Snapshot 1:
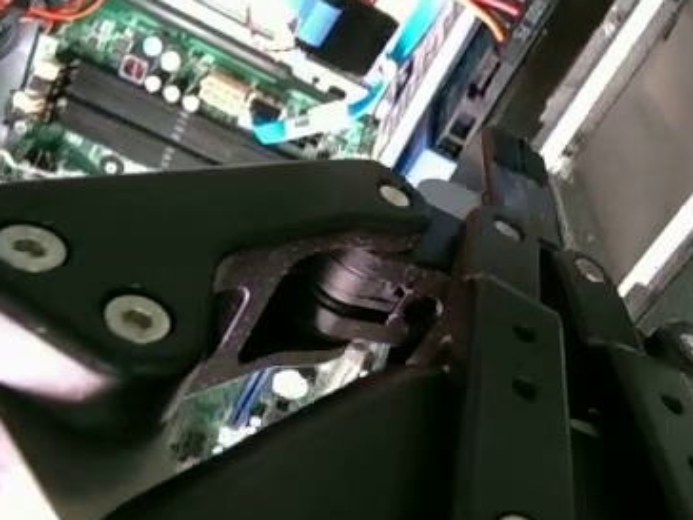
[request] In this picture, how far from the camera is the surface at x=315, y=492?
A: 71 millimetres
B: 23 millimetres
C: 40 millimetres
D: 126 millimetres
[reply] A
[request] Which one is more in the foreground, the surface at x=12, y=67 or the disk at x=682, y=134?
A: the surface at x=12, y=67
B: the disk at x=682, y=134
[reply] B
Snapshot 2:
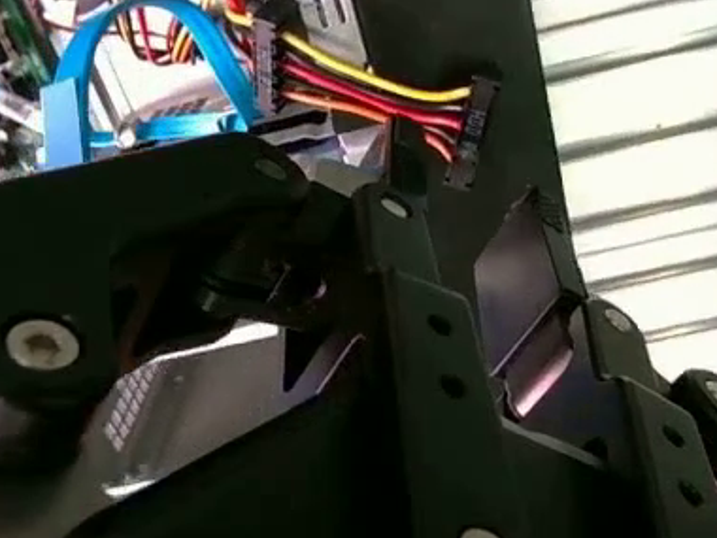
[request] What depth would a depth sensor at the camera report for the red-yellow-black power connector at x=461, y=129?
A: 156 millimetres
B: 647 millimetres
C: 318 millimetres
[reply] A
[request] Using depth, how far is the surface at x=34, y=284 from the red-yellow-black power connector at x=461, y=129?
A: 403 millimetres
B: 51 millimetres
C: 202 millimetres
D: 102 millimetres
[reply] D
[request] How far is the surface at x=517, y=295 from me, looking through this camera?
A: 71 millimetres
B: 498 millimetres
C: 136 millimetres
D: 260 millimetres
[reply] C
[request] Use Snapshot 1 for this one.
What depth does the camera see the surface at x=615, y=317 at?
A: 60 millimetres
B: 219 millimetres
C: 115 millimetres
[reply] C
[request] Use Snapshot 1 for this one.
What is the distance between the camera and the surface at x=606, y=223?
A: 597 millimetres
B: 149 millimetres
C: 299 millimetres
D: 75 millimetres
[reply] C
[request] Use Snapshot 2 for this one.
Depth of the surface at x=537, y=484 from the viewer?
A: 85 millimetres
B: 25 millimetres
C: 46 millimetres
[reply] A
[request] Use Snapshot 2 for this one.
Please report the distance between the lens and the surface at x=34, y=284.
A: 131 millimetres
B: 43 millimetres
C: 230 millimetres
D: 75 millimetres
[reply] D
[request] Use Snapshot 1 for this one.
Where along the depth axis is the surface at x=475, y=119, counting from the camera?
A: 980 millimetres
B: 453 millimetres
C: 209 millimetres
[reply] C
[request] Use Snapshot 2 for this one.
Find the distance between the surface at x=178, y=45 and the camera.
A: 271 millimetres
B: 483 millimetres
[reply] A
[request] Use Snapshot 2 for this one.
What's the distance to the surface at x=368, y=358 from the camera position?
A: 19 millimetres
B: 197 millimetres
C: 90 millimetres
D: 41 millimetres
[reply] C
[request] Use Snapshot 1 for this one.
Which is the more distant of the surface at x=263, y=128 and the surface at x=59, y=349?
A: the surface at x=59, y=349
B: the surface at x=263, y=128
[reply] B
